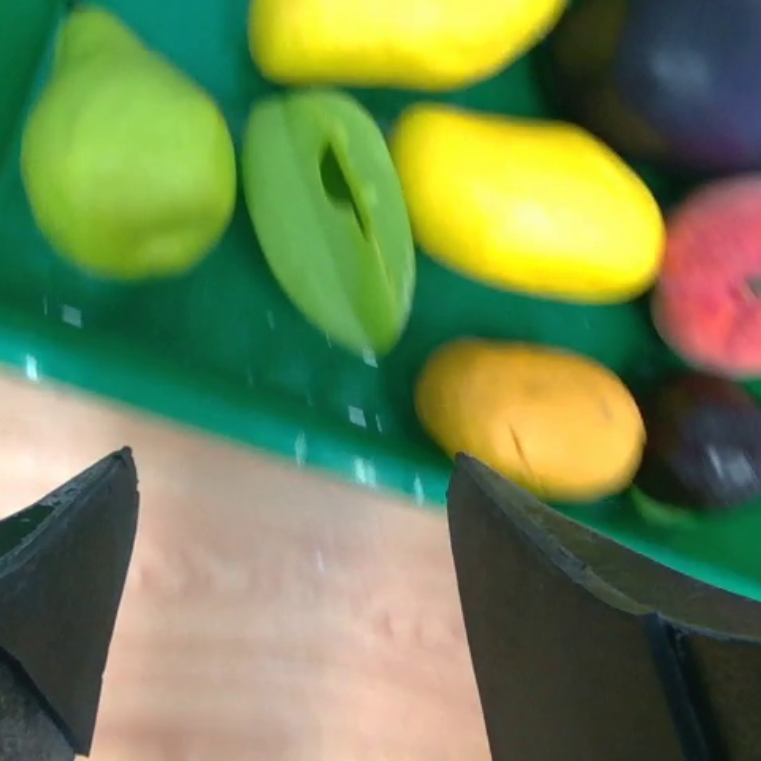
To reach the yellow fruit seen at (536, 217), the purple eggplant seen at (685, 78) would have to move horizontally in the image, toward the left.
The horizontal direction the yellow fruit seen at (536, 217) must move in the image to reach the green toy pear is left.
Horizontal move in the image needed to bring the purple eggplant to the green plastic tray seen at (195, 347): left.
The way the green toy pear must go, vertically in the frame, to land at the green plastic tray seen at (195, 347) is down.
